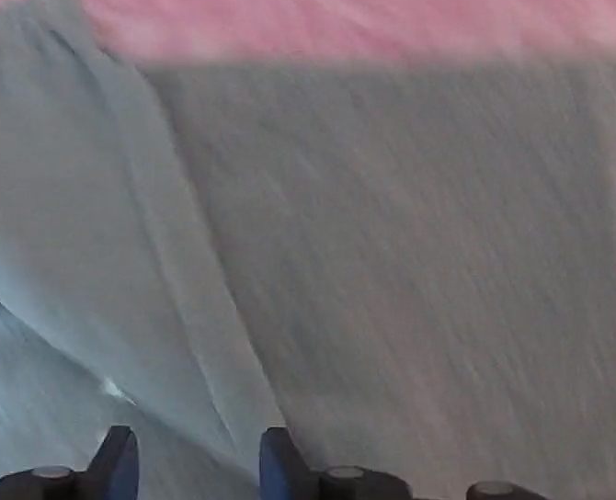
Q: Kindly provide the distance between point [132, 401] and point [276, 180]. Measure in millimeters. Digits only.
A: 109
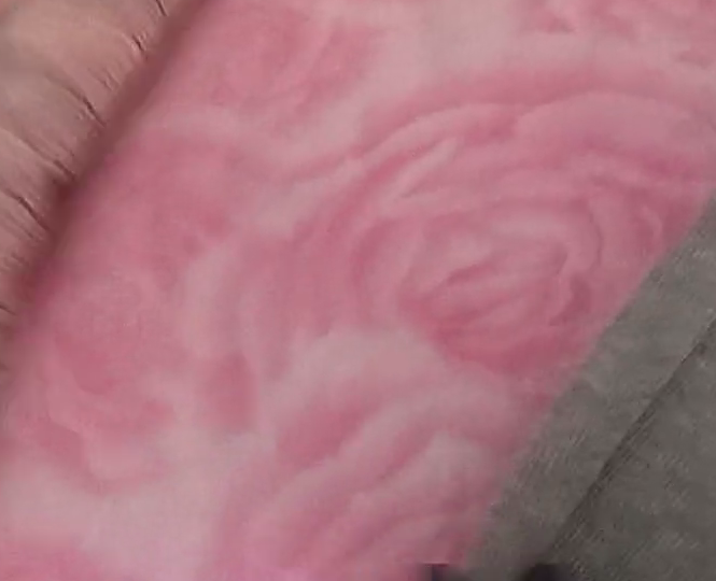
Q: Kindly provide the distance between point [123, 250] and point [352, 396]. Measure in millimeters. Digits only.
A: 109
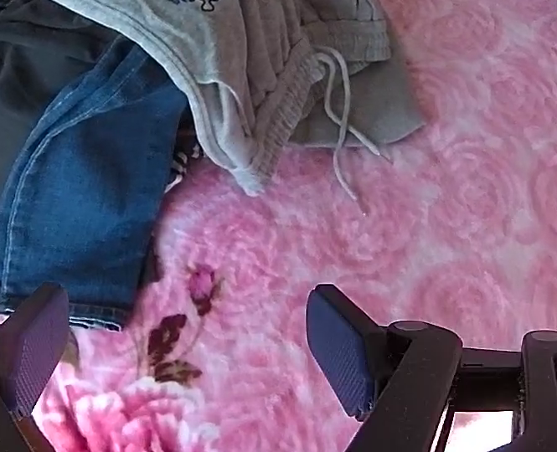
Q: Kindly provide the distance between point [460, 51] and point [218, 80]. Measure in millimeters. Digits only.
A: 386
